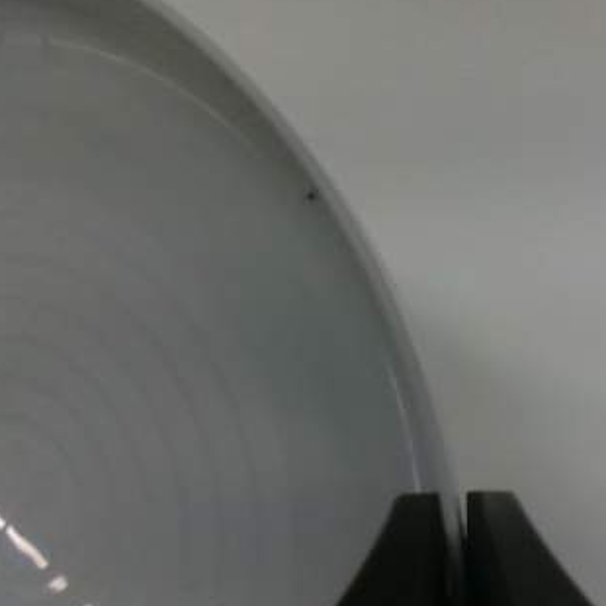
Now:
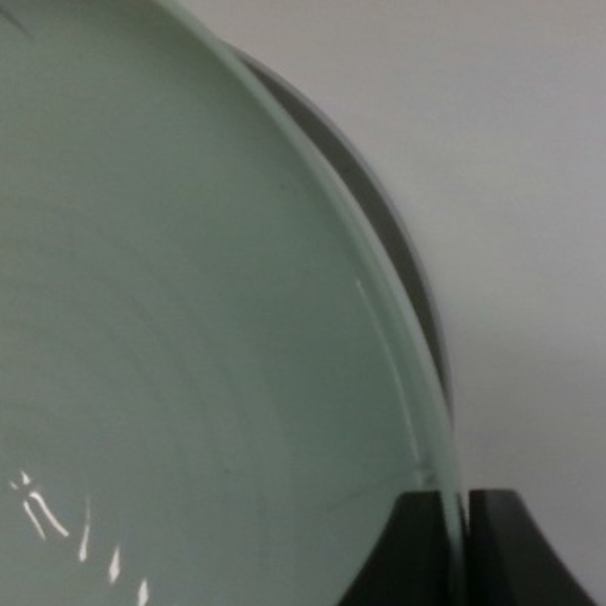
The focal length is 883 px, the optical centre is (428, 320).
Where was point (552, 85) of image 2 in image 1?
[571, 262]
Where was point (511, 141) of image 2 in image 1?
[529, 312]
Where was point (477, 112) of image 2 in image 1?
[500, 282]
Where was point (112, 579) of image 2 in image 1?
out of view
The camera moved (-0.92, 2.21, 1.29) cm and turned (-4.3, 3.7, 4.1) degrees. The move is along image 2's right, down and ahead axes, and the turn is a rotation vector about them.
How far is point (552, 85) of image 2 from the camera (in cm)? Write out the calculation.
Match in image 1: (571, 262)
Lens distortion: small
With the camera's turn undone = (571, 262) rotated by (4.3, -3.7, -4.1) degrees = (507, 188)
Parallax in y = 188 - 85 = 103 px
Pixels from centre = 188 - 320 = -132 px
Depth = (focal length * move down - pixels from centre * move ahead) / parallax = (883 * 2.21 - (-132) * 1.29) / 103 = (1951.43 - (-170.28)) / 103 = 2121.71 / 103 = 20.6 cm
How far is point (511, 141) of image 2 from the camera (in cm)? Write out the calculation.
Match in image 1: (529, 312)
Lens distortion: small
With the camera's turn undone = (529, 312) rotated by (4.3, -3.7, -4.1) degrees = (469, 241)
Parallax in y = 241 - 141 = 100 px
Pixels from centre = 241 - 320 = -79 px
Depth = (focal length * move down - pixels from centre * move ahead) / parallax = (883 * 2.21 - (-79) * 1.29) / 100 = (1951.43 - (-101.91)) / 100 = 2053.34 / 100 = 20.5 cm
